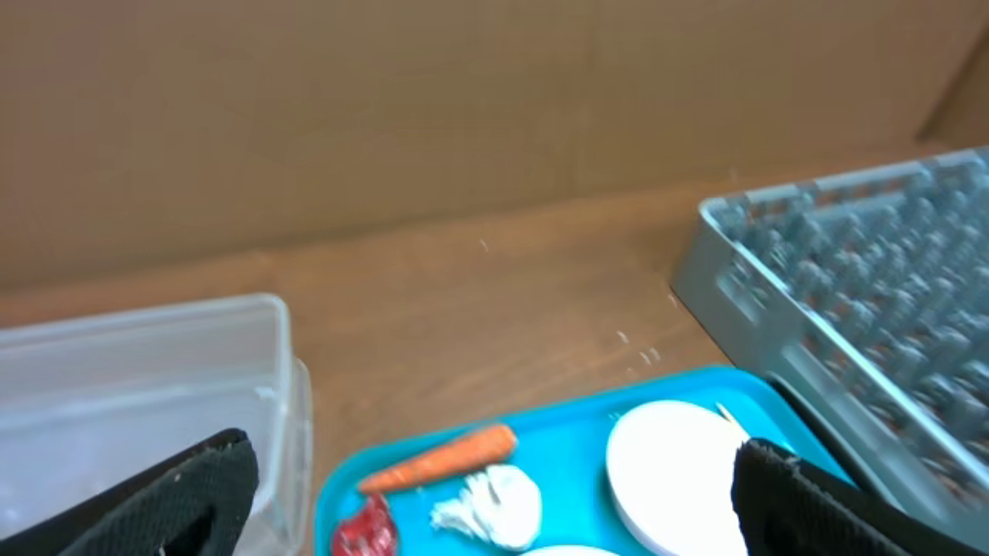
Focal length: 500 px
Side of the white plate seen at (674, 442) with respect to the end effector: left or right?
right
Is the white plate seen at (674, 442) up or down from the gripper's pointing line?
down
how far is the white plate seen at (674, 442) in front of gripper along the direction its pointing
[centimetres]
around 22.2 cm
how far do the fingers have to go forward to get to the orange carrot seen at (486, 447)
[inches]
around 9.0 in
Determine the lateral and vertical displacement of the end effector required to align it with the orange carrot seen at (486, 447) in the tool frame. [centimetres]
left 0.7 cm / down 22.4 cm
